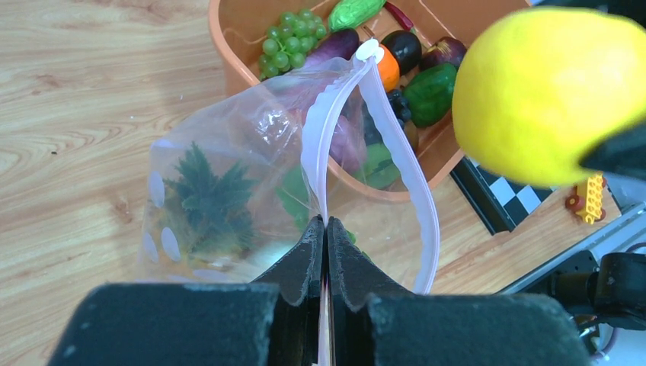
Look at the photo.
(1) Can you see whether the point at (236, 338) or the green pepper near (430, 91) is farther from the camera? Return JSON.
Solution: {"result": "green pepper near (430, 91)"}
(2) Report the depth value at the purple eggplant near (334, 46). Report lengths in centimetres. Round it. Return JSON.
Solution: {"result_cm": 44}
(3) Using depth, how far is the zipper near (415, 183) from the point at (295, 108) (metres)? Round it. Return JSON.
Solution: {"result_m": 0.08}
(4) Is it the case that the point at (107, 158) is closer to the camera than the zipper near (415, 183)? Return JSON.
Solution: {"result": false}
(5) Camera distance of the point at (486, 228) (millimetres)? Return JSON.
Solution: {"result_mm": 516}
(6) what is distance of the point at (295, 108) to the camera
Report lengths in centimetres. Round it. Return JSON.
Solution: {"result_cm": 17}
